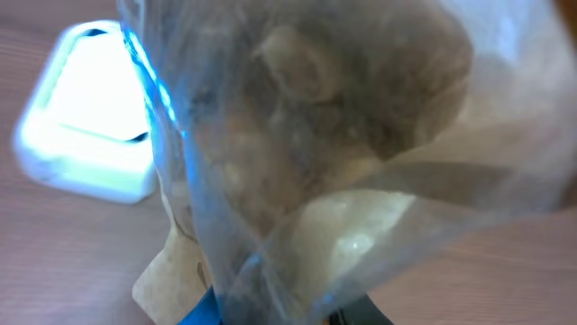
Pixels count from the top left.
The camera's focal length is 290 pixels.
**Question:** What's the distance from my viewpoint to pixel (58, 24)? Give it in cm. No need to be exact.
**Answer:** That's 28 centimeters.

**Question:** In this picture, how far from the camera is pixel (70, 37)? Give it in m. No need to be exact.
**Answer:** Maybe 0.24 meters.

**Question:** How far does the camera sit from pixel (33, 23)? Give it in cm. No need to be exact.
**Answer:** Estimated at 28 centimeters.

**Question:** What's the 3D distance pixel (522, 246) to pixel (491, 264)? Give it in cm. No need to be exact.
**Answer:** The distance is about 9 centimeters.

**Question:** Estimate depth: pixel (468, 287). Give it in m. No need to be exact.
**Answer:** 0.39 meters from the camera.

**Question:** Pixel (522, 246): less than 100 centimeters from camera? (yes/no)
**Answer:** yes

